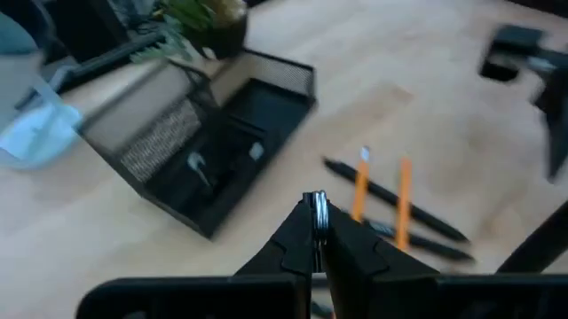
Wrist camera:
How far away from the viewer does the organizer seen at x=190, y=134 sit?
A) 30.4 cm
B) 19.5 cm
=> A
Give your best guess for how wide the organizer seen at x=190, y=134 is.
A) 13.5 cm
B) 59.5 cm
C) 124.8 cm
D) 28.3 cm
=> A
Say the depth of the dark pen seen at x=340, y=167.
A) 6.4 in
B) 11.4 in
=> B
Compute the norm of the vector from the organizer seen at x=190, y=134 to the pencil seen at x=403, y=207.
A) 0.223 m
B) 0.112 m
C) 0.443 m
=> A
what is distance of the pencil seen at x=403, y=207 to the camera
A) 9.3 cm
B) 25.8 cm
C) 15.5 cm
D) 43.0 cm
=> B
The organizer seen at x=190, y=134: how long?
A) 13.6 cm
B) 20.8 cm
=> B
